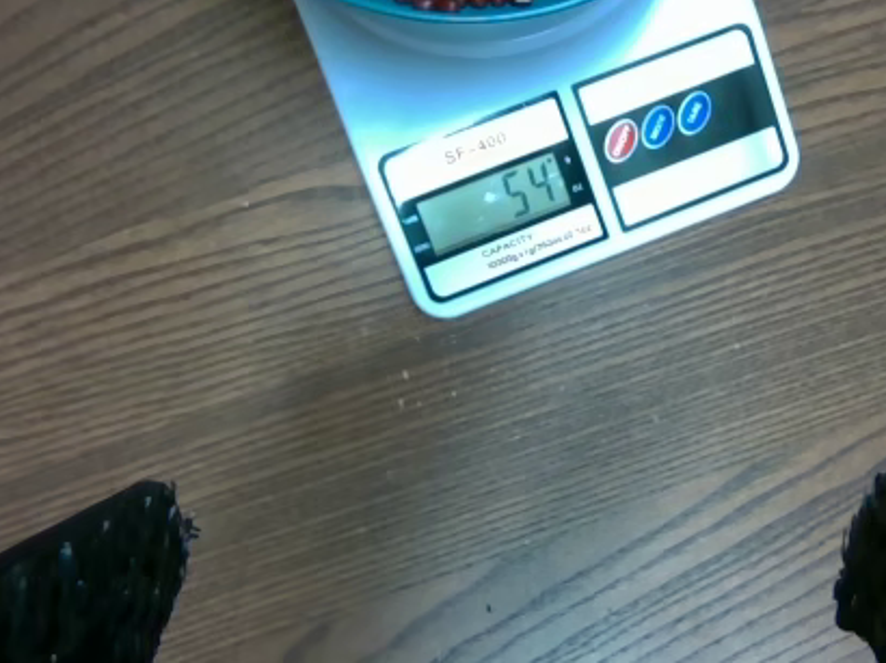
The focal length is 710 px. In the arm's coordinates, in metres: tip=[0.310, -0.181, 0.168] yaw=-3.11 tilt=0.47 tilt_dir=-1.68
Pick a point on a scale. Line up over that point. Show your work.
Scale: pixel (560, 132)
Going straight down, the gripper lands at: (491, 370)
Error right in the image ≈ 0.023 m
Error up in the image ≈ 0.086 m
Image right, in the arm's axes = (cos(yaw), sin(yaw)) = (cos(-3.11), sin(-3.11)) = (-1.000, -0.032)
Image up, in the arm's axes = (-sin(yaw), cos(yaw)) = (0.032, -1.000)
Move = error right · image right + error up · image up = 0.023 · (-1.000, -0.032) + 0.086 · (0.032, -1.000) = (-0.020, -0.087) m
Target = tip + move = (0.310, -0.181) + (-0.020, -0.087) = (0.290, -0.268) m
Distance to move = √((-0.020)² + (-0.087)²) = 0.089 m
Lined up before the move (within 0.02 m)? 0.089 ≥ 0.02, so no
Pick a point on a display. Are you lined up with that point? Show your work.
Display: pixel (517, 195)
Going straight down, the gripper lands at: (491, 370)
Error right in the image ≈ 0.008 m
Error up in the image ≈ 0.064 m
Image right, in the arm's axes = (cos(yaw), sin(yaw)) = (cos(-3.11), sin(-3.11)) = (-1.000, -0.032)
Image up, in the arm's axes = (-sin(yaw), cos(yaw)) = (0.032, -1.000)
Move = error right · image right + error up · image up = 0.008 · (-1.000, -0.032) + 0.064 · (0.032, -1.000) = (-0.006, -0.064) m
Target = tip + move = (0.310, -0.181) + (-0.006, -0.064) = (0.304, -0.245) m
Distance to move = √((-0.006)² + (-0.064)²) = 0.064 m
Lined up (within 0.02 m)? 0.064 ≥ 0.02, so no
